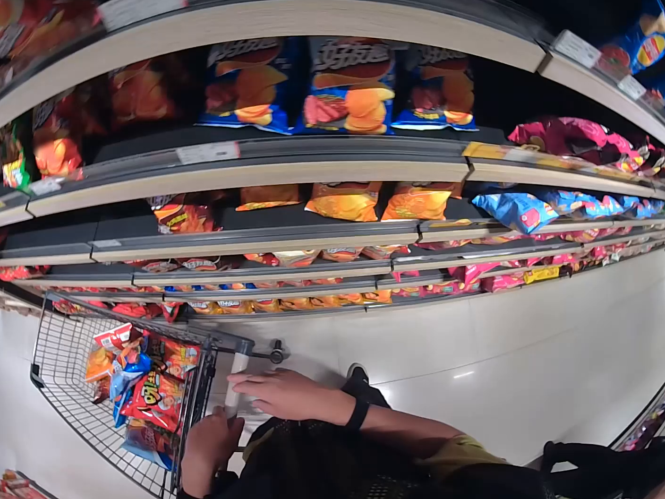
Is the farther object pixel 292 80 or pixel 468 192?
pixel 468 192

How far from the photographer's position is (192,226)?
592 millimetres

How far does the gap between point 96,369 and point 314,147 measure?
970 mm

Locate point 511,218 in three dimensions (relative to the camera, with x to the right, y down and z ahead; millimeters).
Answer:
(459, -77, 645)

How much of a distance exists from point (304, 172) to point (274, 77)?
155mm

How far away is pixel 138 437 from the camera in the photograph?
0.553 metres

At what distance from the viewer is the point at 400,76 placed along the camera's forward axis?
42.1 cm

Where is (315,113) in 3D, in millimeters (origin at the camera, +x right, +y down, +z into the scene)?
(-25, -192, 381)

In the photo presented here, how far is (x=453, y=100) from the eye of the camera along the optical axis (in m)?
0.420

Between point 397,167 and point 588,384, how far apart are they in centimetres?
293.1

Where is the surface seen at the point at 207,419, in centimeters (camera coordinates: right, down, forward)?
(-20.4, 27.9, 38.6)

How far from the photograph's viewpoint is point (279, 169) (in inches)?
16.58

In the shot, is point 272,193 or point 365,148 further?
point 272,193

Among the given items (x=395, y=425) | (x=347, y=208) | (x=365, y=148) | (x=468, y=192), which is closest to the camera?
(x=395, y=425)

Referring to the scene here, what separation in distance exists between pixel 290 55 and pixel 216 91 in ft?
0.415

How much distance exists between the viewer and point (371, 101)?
36.1 centimetres

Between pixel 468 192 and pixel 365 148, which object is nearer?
pixel 365 148

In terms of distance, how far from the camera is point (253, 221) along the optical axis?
2.193ft

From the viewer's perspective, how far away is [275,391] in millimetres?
403

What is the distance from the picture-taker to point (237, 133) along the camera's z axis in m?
0.423

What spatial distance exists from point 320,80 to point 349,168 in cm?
14.3

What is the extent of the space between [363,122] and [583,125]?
402 mm

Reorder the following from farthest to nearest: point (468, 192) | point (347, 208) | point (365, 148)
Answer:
point (468, 192), point (347, 208), point (365, 148)
